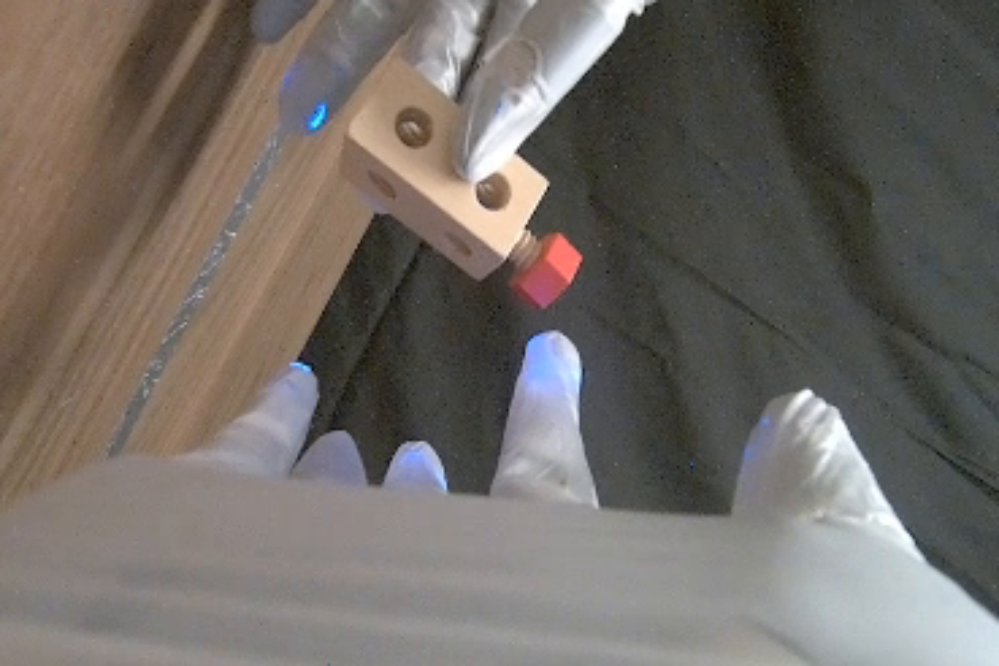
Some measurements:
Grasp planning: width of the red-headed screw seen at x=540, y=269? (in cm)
roughly 2.2 cm
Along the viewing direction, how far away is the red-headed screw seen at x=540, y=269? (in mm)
roughly 192 mm
